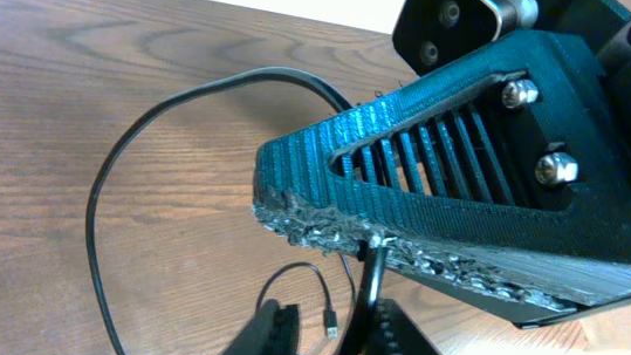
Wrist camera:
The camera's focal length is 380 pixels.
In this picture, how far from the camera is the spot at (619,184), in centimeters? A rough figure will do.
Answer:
7 centimeters
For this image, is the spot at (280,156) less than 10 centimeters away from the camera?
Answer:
yes
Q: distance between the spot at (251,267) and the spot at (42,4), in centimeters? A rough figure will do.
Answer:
41 centimeters
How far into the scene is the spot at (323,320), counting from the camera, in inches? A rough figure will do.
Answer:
20 inches
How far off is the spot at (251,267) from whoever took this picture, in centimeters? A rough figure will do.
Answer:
48 centimeters
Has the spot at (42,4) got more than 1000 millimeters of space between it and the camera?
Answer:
no
